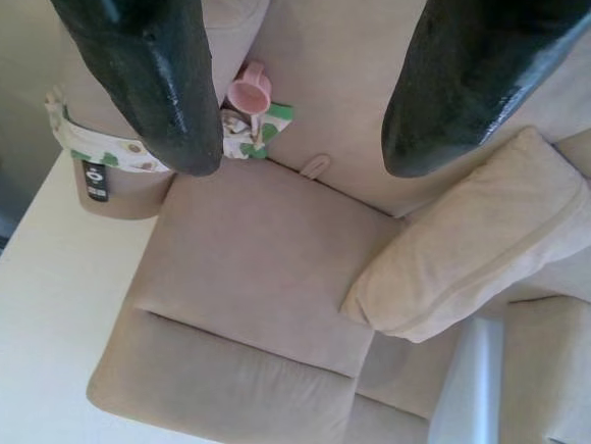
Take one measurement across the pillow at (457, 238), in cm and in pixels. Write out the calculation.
True size ≈ 22.8 cm
Edge pixels: (432, 207), (500, 291)
Size in pixels = √((500 − 432)² + (291 − 207)²) = 108 px
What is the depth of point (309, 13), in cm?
59.7
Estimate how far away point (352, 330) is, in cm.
99.0
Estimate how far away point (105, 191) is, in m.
0.87
